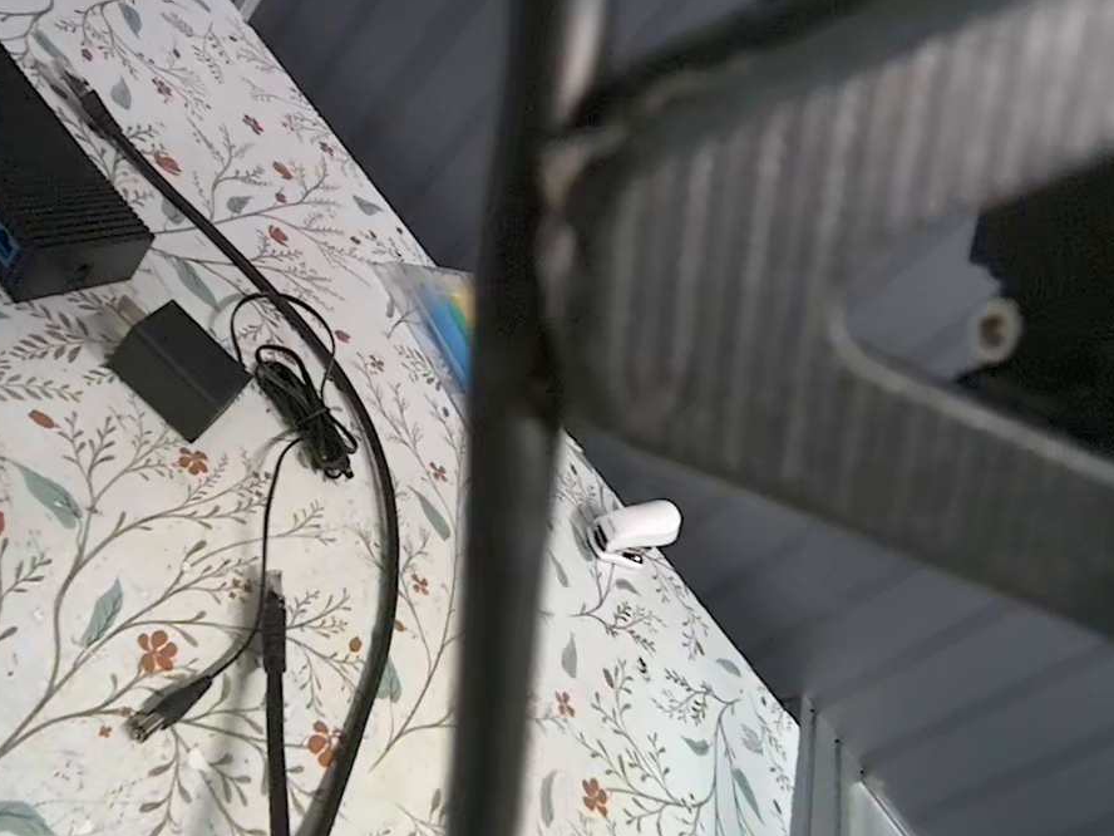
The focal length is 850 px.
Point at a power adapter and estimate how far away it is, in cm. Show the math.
Pixel: (173, 365)
Opposite edges: (131, 324), (224, 411)
Span in pixels = √((224 - 131)² + (411 - 324)²) = 127 px
Actual span ≈ 5.0 cm
Distance = focal length · actual span / span in pixels = 850 · 5.0 / 127 = 33.5 cm
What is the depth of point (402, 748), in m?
0.36
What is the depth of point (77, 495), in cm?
31.7
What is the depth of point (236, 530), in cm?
36.2
